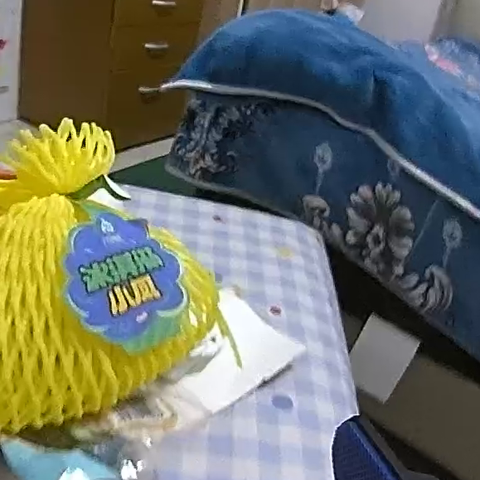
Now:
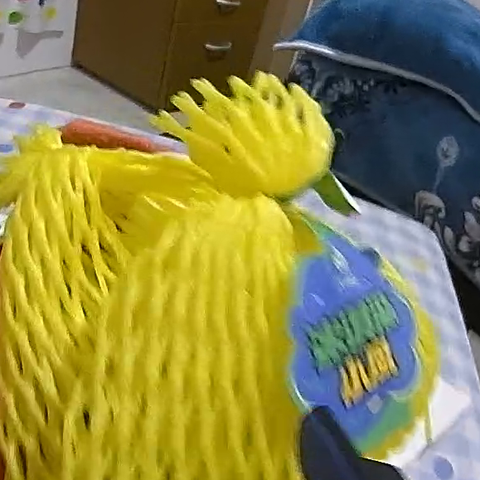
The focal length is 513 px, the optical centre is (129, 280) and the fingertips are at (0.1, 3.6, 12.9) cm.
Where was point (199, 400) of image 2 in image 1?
[14, 313]
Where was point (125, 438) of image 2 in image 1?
out of view
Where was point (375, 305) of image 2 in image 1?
[140, 254]
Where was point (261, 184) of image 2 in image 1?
[55, 187]
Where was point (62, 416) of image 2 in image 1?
out of view
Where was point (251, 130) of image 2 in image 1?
[48, 156]
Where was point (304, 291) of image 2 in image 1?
[76, 245]
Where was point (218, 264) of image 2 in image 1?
[25, 235]
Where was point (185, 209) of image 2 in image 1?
[10, 208]
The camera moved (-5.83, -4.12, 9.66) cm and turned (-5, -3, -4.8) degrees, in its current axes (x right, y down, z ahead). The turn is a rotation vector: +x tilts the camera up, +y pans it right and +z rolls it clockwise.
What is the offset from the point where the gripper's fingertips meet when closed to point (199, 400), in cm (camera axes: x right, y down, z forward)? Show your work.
In image 1: (14, 313)
Lens distortion: small
With the camera's turn undone = (14, 313) rotated by (5, 3, 4.8) degrees = (42, 260)
Shift in x = 42 - 199 = -157 px
Pixels from centre = 42 - 129 = -87 px
Depth = (focal length * move right - pixels from centre * move ahead) / shift = (513 * (-5.83) - (-87) * 9.66) / (-157) = (-2990.79 - (-840.42)) / (-157) = -2150.37 / (-157) = 13.7 cm
Right of the camera = (x - centre x) * depth / focal length = (199 - 129) * 13.7 / 513 = 1.9 cm
Down from the camera = (y - centre y) * depth / focal length = (400 - 280) * 13.7 / 513 = 3.2 cm
Offset = (right, down, depth) - fingertips = (1.9, 3.2, 13.7) - (0.1, 3.6, 12.9) = (1.8, -0.4, 0.8) cm
Is that point where the fingertips would close? maybe
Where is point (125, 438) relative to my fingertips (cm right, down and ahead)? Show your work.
In image 1: out of view, so can't triangulate
Depth: about 13.0 cm
Right of the camera: about -0.1 cm
Down from the camera: about 4.2 cm
Offset = (right, down, depth) - fingertips = (-0.1, 4.2, 13.0) - (0.1, 3.6, 12.9) = (-0.2, 0.6, 0.1) cm
Is that point where the fingertips would close? yes
